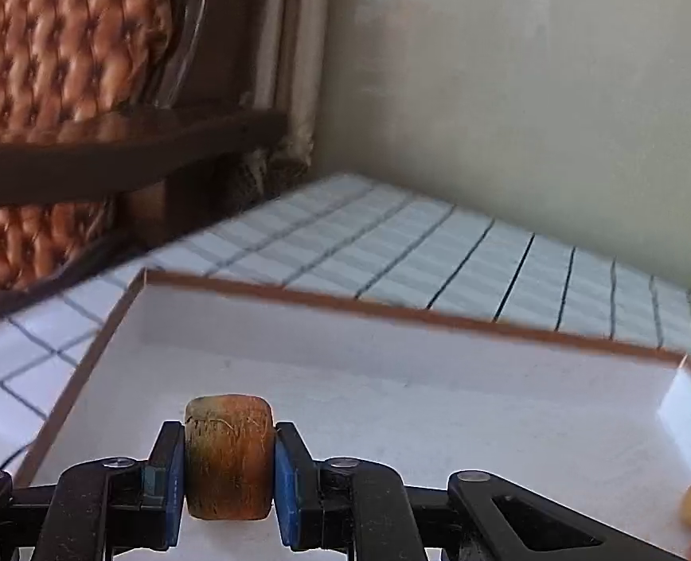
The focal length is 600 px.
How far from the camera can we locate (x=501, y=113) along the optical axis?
654mm

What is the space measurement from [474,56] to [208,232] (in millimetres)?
383

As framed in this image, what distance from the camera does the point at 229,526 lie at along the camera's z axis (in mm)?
215

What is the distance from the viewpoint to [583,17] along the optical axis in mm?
579

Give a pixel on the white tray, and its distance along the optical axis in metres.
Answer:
(388,371), 0.323 metres

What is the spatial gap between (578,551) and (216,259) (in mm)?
386

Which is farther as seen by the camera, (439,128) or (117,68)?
(439,128)

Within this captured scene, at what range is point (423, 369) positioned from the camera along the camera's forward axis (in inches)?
12.74

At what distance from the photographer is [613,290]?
0.537 metres

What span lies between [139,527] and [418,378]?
24.6 centimetres

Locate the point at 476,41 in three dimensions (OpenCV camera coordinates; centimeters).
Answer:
(16.0, -27.1, 63.9)

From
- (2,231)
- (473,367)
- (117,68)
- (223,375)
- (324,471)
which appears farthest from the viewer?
(2,231)

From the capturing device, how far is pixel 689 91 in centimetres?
55.3

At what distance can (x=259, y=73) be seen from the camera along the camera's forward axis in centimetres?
68.8

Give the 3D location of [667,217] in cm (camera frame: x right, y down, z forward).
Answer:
(36.9, -7.1, 60.3)

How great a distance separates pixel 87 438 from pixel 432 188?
1.872 ft

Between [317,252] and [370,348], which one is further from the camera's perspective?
[317,252]

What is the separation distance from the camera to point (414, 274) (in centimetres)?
48.0
